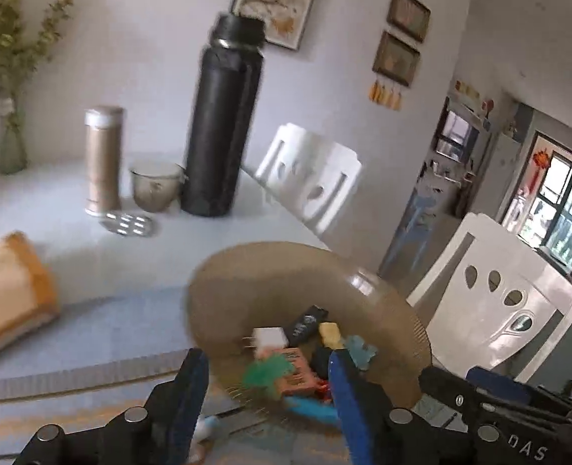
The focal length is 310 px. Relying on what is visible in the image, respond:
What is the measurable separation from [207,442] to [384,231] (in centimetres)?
165.4

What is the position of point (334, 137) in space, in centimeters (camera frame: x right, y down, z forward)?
(20.1, -39.4, 121.4)

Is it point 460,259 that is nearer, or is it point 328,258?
point 328,258

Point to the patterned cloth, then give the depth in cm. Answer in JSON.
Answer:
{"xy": [19, 424], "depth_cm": 15.2}

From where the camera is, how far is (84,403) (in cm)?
20.3

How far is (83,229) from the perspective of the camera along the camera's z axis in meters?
0.443

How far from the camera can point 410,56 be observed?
3.833ft

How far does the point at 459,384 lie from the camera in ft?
0.460

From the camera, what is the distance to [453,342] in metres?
0.620

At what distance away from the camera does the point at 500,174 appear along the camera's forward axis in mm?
4167

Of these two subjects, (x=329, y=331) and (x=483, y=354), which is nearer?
(x=329, y=331)

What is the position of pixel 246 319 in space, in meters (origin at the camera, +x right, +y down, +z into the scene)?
(-0.047, 0.102, 0.350)

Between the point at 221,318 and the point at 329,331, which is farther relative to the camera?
the point at 329,331

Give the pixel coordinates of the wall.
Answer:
[407, 13]

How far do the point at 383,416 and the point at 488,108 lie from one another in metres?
5.195

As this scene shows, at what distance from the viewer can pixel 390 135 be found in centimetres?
136.2

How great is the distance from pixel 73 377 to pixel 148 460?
0.259 metres

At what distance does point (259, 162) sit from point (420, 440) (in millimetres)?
1094

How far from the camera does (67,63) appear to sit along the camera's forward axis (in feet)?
1.920
